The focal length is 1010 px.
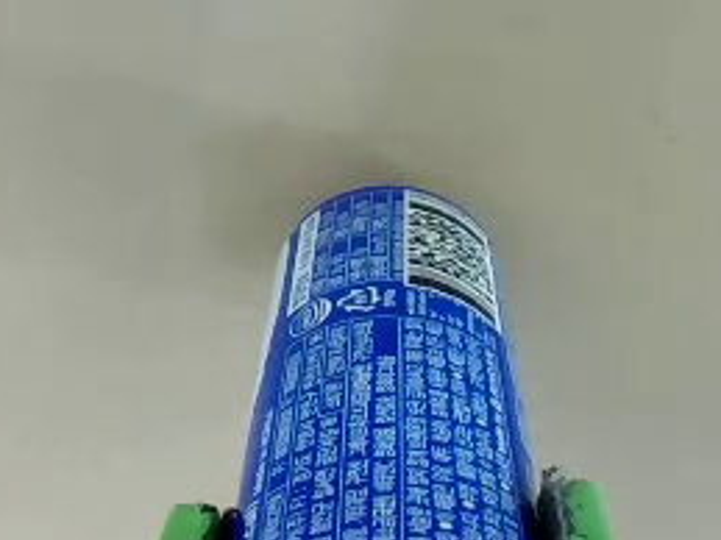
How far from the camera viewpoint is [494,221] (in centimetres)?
23.7

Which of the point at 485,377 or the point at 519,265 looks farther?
the point at 519,265

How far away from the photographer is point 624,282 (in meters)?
0.237

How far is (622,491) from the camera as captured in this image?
263 millimetres

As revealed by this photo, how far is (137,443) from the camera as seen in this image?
0.292m

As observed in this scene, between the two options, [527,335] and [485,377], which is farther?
[527,335]

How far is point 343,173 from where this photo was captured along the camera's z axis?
0.787 feet

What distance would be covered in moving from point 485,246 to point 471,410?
0.061m

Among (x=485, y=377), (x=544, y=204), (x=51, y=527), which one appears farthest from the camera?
(x=51, y=527)

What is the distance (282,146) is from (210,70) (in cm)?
2.5

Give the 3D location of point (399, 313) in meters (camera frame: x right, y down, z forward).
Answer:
(0.007, 0.008, 0.182)

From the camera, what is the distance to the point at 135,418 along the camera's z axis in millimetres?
288

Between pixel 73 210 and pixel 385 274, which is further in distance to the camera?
pixel 73 210

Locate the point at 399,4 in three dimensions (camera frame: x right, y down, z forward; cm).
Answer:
(0.8, -5.9, 21.8)

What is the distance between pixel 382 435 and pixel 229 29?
0.379ft

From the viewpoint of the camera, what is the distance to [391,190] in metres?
0.219

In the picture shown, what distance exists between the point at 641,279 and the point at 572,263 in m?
0.017

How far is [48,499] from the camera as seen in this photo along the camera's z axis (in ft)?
1.020

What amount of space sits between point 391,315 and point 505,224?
6.5 centimetres

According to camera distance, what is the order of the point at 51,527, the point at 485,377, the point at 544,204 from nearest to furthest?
1. the point at 485,377
2. the point at 544,204
3. the point at 51,527

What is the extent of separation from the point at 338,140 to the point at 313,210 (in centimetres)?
1.9

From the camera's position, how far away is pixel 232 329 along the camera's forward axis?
0.873 ft

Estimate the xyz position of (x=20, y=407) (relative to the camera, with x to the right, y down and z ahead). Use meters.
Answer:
(-0.104, 0.042, 0.296)
